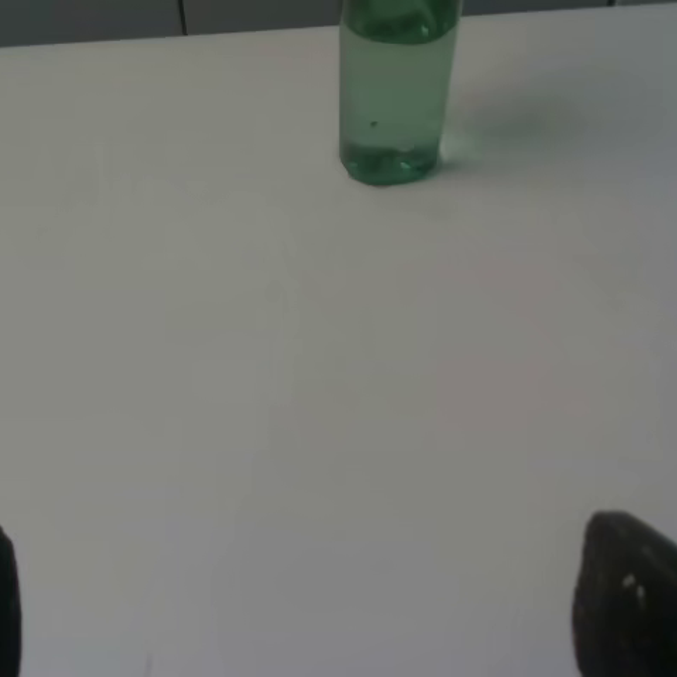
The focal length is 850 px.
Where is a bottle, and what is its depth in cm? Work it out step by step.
Position in the image: (399, 41)
Opposite edges: (341, 90), (447, 92)
Size in pixels = √((447 - 341)² + (92 - 90)²) = 106 px
True size ≈ 6.1 cm
Depth = focal length · true size / size in pixels = 850 · 6.1 / 106 = 48.9 cm
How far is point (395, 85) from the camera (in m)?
0.484
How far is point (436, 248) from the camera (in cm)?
50.8
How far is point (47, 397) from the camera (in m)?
0.447
